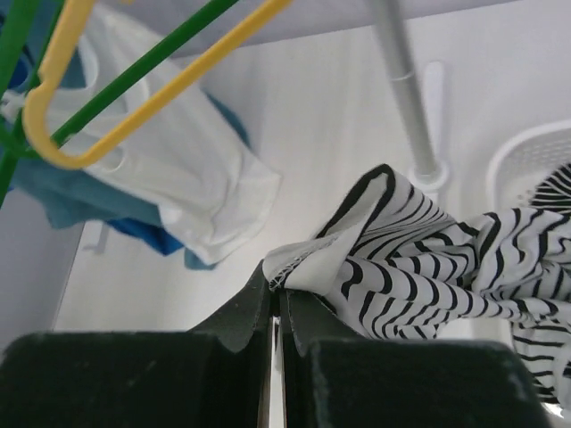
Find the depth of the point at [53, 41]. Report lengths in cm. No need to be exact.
Somewhere near 22 centimeters.
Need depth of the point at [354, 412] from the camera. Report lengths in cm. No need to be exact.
Somewhere near 3 centimeters.
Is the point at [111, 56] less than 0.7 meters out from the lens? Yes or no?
yes
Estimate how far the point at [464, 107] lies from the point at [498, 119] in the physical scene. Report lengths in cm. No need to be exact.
~5 centimeters
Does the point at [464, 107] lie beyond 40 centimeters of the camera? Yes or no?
yes
